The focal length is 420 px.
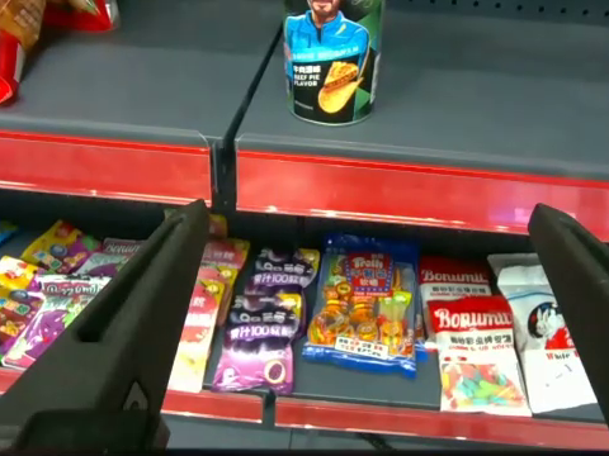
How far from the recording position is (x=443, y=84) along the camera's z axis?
34.1 centimetres

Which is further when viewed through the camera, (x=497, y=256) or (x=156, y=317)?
(x=497, y=256)

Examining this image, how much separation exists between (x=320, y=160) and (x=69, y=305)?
55.8 centimetres

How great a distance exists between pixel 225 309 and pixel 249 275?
7.6 centimetres

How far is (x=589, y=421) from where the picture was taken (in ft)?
1.772

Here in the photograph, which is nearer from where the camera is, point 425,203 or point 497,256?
point 425,203

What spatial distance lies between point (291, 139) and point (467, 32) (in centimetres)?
28.4

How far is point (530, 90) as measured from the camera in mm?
335

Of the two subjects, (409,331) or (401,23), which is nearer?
(401,23)

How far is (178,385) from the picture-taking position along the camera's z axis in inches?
22.70

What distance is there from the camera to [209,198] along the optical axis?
287 mm

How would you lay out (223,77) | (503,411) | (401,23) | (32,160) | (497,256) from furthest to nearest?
(497,256)
(503,411)
(401,23)
(223,77)
(32,160)

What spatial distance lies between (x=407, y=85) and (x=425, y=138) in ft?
0.274

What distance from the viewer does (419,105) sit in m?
0.312

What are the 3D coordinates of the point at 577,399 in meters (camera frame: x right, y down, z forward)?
(0.382, 0.241, 0.547)

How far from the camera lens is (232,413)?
0.577 meters

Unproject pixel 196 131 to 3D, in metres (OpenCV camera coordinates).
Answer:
(-0.071, -0.064, 0.284)

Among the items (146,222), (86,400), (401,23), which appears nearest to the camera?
(86,400)

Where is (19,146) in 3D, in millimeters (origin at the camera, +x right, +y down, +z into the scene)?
(-191, -55, 297)

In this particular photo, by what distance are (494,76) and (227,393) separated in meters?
0.496

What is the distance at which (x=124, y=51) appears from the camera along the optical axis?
386 millimetres

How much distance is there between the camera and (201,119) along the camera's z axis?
29.6 cm

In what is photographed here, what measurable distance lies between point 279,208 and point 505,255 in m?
0.552
